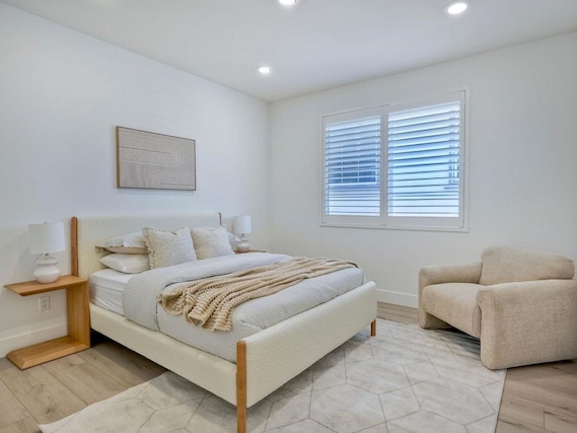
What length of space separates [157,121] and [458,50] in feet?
10.2

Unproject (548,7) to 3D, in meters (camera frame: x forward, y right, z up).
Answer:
(2.53, 1.96, 1.57)

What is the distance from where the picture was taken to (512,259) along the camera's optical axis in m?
2.95

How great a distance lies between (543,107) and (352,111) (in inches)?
76.3

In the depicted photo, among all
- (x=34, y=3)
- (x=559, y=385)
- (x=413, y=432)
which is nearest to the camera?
(x=413, y=432)

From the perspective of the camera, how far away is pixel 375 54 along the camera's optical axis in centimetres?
338

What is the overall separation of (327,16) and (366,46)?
0.65 metres

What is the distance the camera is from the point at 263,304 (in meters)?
2.01

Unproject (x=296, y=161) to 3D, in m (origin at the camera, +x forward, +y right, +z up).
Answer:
(4.77, 0.12, 0.76)

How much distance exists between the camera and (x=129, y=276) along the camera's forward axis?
2.87 meters

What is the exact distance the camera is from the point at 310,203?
4658 mm

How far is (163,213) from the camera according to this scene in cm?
369

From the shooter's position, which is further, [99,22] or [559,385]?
[99,22]

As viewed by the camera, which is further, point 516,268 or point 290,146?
point 290,146

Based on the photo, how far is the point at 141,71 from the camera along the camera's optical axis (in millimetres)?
3492

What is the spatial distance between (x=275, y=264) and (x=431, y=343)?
148 centimetres

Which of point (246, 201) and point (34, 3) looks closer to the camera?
point (34, 3)

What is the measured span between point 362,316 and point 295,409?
103 centimetres

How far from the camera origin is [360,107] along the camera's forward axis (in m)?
4.14

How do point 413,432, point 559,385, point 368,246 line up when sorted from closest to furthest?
point 413,432 → point 559,385 → point 368,246

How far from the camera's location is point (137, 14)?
273 cm

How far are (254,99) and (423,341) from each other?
367 cm

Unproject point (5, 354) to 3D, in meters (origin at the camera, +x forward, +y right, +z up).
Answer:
(2.70, -2.19, -1.07)
